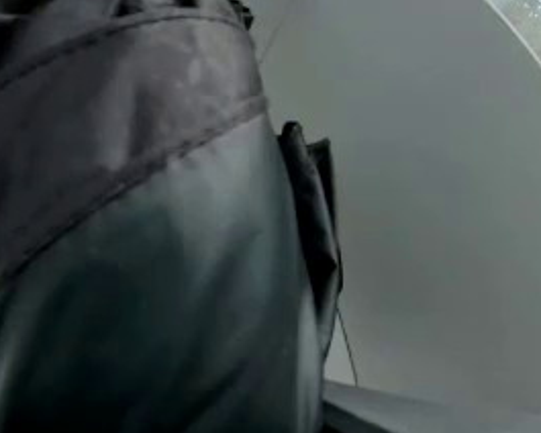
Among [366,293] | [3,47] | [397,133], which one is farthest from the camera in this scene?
[366,293]

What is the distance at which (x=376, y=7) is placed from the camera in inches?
16.82

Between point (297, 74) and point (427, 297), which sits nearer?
point (427, 297)

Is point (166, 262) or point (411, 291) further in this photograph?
point (411, 291)

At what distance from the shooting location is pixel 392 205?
1.622 ft

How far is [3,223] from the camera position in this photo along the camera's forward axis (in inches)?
1.78

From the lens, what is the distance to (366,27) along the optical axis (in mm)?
448

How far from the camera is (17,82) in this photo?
0.139 ft

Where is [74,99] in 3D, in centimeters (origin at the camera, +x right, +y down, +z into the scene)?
(-3.5, -2.3, 4.7)

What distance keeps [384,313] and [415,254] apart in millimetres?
120

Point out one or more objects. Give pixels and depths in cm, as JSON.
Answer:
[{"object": "open white drawer", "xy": [427, 176], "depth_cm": 44.7}, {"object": "folded black umbrella", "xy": [133, 258], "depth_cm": 5.0}]

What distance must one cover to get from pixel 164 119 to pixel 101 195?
1.9cm

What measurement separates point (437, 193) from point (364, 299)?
0.222 metres

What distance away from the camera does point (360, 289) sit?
565 mm

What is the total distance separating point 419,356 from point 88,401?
56.3cm

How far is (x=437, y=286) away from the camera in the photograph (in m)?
0.463

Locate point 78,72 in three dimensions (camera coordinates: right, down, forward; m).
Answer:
(-0.034, -0.028, 0.047)

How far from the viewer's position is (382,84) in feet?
1.509
